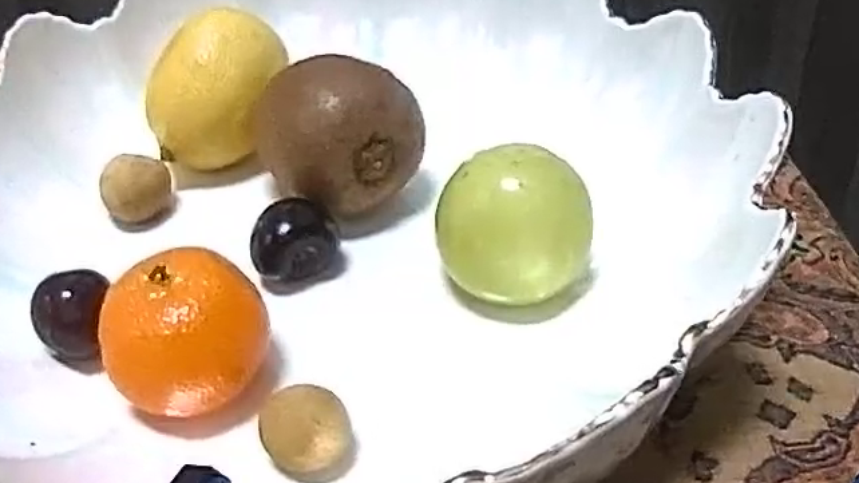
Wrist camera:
For moving the tangerine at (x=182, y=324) to the kiwi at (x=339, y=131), state the direction in the image: up or down.
Answer:
up
Consider the white scalloped bowl at (x=472, y=408). Is the tangerine to its right or its left in the image?
Answer:
left
Going by the photo, to move the green fruit at (x=517, y=221) to where the kiwi is, would you go right or left?
Answer:
left
is the green fruit at (x=517, y=221) more than 3 cm across
Answer:
yes
To reach the tangerine, which vertical direction in the picture must the green fruit at (x=517, y=221) travel?
Answer:
down
To be placed on the green fruit at (x=517, y=221), does the white scalloped bowl at (x=472, y=408) have to go down or up in the frame?
Answer:
up
